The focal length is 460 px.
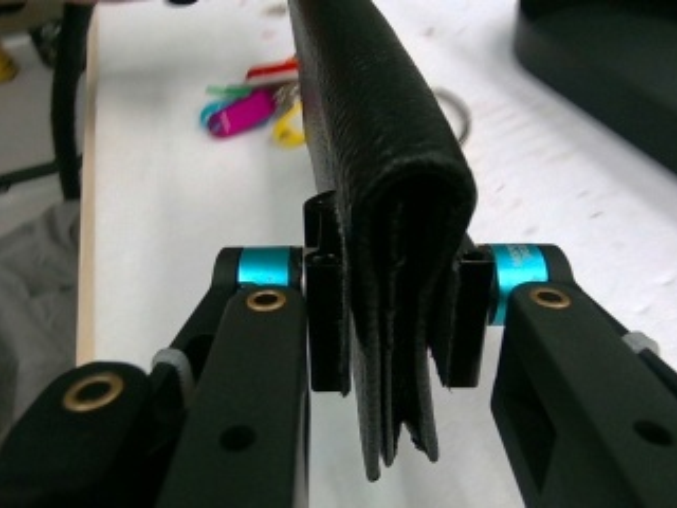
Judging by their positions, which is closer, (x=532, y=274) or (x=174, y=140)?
(x=532, y=274)

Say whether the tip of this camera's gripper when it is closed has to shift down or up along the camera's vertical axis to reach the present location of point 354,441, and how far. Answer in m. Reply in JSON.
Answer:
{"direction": "down", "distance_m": 0.055}

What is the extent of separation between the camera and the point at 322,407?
16.0 centimetres

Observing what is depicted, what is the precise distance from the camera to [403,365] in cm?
9.4

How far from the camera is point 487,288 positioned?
0.282 ft

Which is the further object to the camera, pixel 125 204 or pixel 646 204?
pixel 125 204

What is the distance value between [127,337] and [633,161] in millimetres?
252

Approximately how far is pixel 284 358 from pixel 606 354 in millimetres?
44

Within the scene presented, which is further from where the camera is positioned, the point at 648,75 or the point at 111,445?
the point at 648,75

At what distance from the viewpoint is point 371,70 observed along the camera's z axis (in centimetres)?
9.5

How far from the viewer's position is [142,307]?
0.20 m

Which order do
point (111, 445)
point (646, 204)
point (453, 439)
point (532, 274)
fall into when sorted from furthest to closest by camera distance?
point (646, 204)
point (453, 439)
point (532, 274)
point (111, 445)

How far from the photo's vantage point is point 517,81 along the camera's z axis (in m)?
0.29

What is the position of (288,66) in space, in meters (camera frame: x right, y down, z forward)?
(-0.032, -0.122, 0.300)

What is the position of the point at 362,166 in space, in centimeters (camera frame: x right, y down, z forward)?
(0.4, -1.5, 7.7)

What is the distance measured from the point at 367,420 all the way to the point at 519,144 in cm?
20.1

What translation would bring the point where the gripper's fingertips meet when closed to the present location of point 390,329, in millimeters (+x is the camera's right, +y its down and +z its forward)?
(0, 8, -24)

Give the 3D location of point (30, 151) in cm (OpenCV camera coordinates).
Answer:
(-103.3, -34.5, 154.6)

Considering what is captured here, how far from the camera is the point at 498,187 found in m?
0.23

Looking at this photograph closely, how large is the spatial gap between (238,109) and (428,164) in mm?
239

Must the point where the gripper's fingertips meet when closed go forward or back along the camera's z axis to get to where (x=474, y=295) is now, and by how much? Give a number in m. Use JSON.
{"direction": "back", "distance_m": 0.026}

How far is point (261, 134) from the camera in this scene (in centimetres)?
28.5

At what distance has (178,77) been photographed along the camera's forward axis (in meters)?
0.36

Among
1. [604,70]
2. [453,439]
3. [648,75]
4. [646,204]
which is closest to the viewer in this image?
[453,439]

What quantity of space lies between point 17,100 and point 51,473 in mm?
2252

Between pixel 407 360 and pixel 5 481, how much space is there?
0.219 feet

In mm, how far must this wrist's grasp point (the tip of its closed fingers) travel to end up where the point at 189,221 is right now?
154
